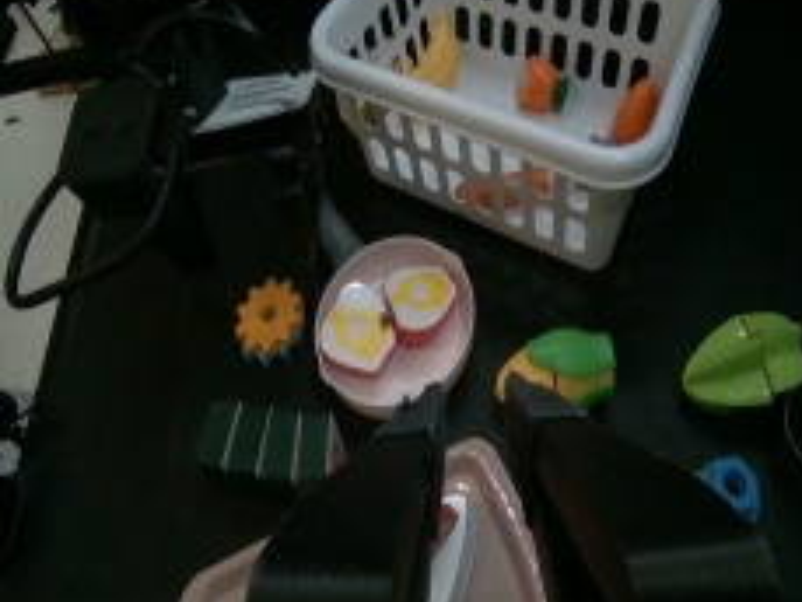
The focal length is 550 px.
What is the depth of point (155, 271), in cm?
49.5
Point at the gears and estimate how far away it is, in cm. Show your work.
Position in the image: (271, 320)
Edge pixels: (236, 320), (302, 320)
Apparent size = 302 - 236 = 66 px
Physical size ≈ 5.5 cm
Depth = focal length × physical size / apparent size = 550 × 5.5 / 66 = 45.8 cm
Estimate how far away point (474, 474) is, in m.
0.375
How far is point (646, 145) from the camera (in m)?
0.352
